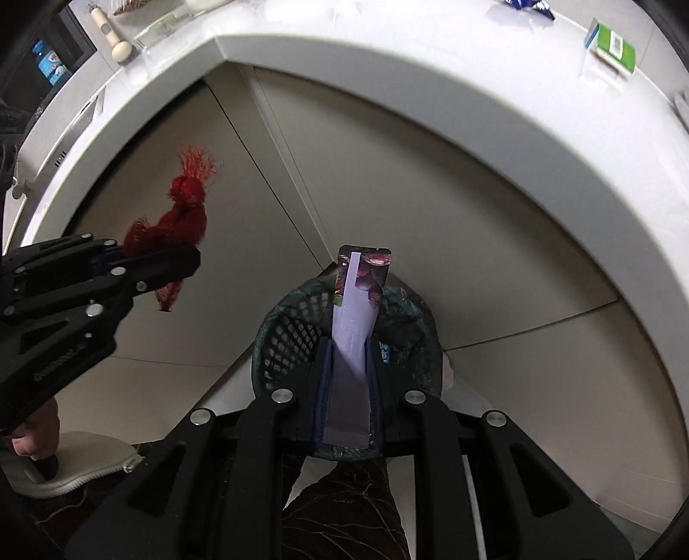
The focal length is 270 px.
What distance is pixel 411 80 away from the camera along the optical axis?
9.8cm

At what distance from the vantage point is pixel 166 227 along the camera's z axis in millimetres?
109

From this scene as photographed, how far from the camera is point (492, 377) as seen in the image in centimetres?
43.5

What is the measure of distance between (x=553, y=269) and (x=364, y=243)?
0.322 m

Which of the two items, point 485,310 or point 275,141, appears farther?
point 275,141

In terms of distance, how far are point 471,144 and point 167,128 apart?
32.1 centimetres

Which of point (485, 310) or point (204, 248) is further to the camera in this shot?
point (204, 248)

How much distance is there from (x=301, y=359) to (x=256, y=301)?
0.258m

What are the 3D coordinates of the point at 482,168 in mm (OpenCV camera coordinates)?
(79, -67, 134)

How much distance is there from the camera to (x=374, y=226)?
0.350 metres

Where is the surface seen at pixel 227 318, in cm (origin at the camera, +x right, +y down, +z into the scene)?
(-31.1, 9.4, 61.5)

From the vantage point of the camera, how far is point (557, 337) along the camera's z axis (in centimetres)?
18.3

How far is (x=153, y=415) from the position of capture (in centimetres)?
56.9

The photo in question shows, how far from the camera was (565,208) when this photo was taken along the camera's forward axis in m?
0.086

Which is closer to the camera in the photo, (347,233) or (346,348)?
(346,348)

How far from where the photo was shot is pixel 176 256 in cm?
11.1

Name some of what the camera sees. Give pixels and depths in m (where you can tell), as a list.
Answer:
- long purple wrapper (357, 297): 0.128 m
- slipper (77, 461)
- net bag (181, 215)

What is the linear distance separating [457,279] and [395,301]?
0.123 metres
